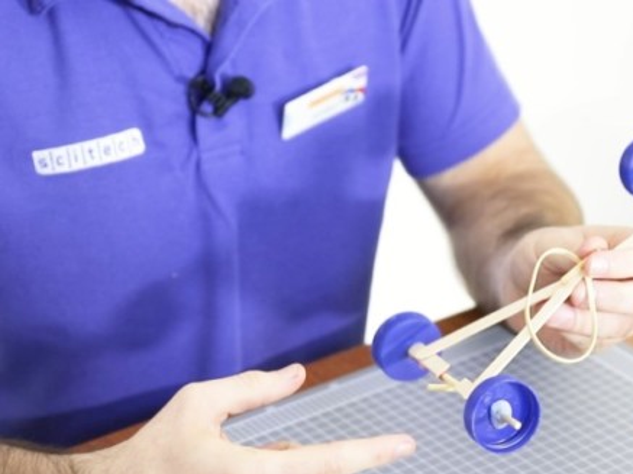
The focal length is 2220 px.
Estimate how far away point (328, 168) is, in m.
1.57
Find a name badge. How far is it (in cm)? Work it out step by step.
Pixel: (325, 102)
Edge pixels: (281, 128), (367, 77)
Apparent span = sqrt((367 - 281)**2 + (128 - 77)**2) = 100 px
Physical span ~ 6.9 cm
Distance from the camera = focal length * physical span / apparent span = 2220 * 6.9 / 100 = 153.2 cm
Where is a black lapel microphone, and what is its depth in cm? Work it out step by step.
Pixel: (216, 97)
Edge pixels: (187, 99), (252, 89)
Apparent span = sqrt((252 - 187)**2 + (99 - 89)**2) = 66 px
Physical span ~ 4.3 cm
Distance from the camera = focal length * physical span / apparent span = 2220 * 4.3 / 66 = 144.6 cm
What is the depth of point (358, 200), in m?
1.60
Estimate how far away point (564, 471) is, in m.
1.35
